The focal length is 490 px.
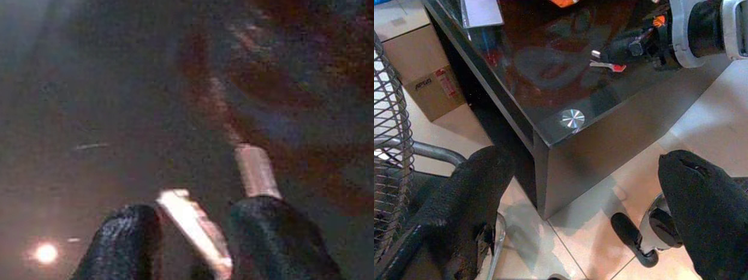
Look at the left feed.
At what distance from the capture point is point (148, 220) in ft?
0.286

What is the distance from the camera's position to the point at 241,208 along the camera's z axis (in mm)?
95

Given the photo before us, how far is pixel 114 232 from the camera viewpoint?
0.080 m

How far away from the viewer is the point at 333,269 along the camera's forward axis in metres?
0.075

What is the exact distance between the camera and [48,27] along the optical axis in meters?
0.206

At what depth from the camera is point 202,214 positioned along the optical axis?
0.150m

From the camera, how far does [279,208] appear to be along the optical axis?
0.090 meters

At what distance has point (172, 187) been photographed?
16.0 cm

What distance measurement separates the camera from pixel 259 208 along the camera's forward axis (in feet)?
0.298
